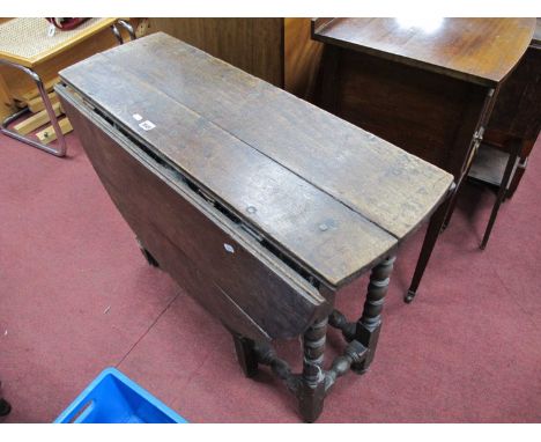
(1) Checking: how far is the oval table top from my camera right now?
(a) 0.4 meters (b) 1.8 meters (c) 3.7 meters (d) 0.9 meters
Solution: b
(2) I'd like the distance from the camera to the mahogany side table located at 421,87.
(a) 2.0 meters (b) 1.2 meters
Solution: a
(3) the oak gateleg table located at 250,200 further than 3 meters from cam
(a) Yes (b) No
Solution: b
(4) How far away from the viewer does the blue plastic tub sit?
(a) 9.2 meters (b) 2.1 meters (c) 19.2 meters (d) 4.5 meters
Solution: b
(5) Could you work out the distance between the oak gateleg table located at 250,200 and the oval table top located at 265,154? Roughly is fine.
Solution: 0.2 meters
